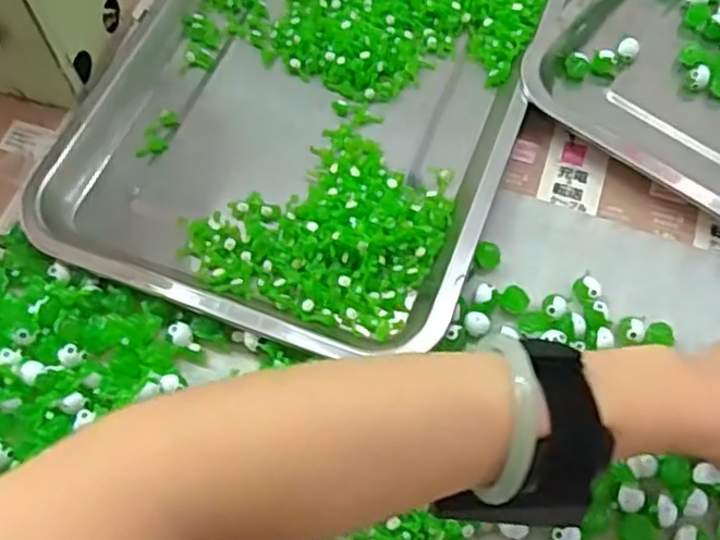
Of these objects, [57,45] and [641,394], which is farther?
[57,45]

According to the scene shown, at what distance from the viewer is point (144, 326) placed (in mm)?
403

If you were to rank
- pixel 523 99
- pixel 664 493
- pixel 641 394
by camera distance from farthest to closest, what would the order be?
pixel 523 99, pixel 664 493, pixel 641 394

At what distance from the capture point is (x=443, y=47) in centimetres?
50.0

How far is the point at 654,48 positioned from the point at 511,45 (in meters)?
0.101

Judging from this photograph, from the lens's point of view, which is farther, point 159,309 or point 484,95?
point 484,95

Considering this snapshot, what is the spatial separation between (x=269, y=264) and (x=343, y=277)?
45 millimetres

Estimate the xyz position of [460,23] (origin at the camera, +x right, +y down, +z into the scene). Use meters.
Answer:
(0.070, -0.171, 0.501)

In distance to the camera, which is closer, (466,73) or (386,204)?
(386,204)

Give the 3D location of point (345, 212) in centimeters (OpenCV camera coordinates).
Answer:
(-0.8, -3.3, 41.6)

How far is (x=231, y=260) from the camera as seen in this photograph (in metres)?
0.426

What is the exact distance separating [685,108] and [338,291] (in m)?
0.264

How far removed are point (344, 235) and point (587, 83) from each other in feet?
0.685

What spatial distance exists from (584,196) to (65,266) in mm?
312

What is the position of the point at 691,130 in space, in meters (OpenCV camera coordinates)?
(0.216, -0.091, 0.471)

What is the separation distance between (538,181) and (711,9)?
7.25 inches

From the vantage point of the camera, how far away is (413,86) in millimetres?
485

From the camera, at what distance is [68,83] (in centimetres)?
46.1

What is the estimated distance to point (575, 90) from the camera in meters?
0.484

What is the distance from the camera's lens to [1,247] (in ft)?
1.429

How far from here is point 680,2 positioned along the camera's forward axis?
51.0cm

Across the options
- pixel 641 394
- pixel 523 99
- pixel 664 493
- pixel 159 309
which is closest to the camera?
pixel 641 394

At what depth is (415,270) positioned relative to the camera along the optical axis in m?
0.420
